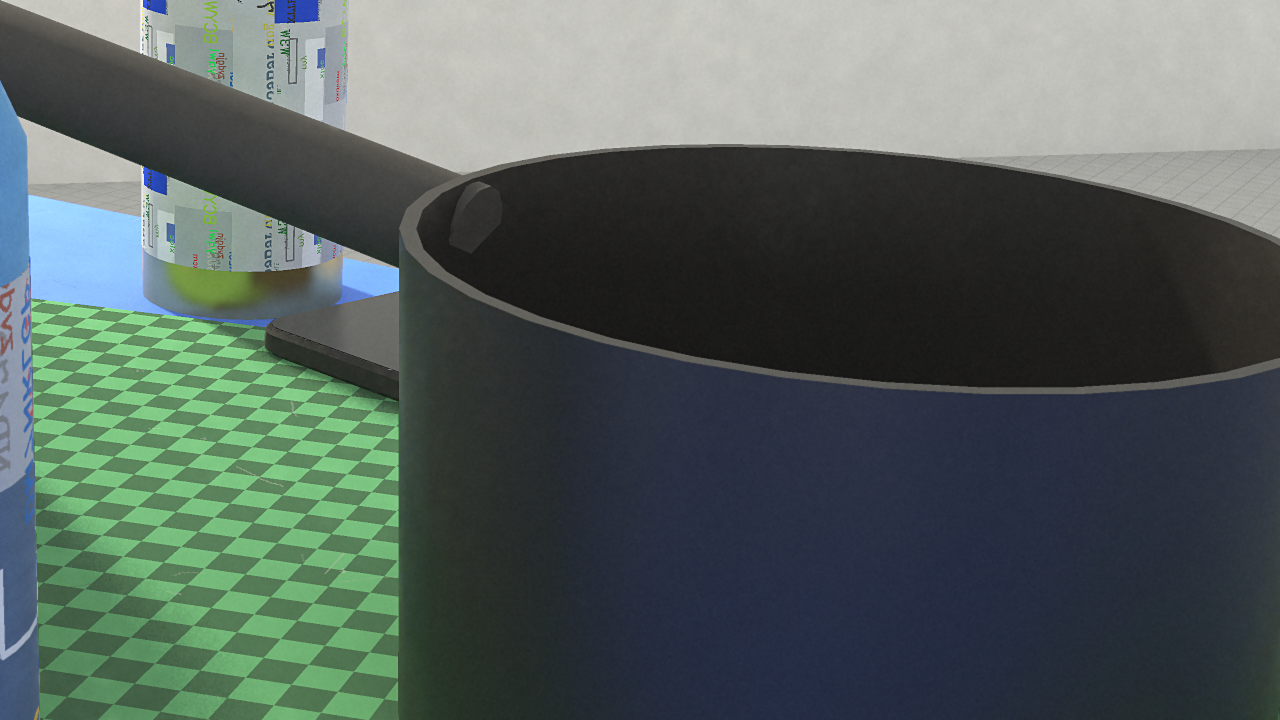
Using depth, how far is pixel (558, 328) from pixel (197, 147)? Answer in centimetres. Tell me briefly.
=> roughly 13.5 cm
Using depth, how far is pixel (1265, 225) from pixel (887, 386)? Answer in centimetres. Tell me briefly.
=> roughly 381.8 cm
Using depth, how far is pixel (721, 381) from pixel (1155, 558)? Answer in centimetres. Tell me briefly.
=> roughly 7.4 cm
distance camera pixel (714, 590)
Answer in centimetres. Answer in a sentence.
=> Pixel (714, 590) sits about 33.8 cm away.
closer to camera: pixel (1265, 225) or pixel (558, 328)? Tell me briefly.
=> Closer: pixel (558, 328)
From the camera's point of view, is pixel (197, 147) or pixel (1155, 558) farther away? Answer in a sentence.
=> I'd go with pixel (197, 147).
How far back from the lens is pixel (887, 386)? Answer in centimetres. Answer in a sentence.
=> The camera is 32.3 cm from pixel (887, 386).
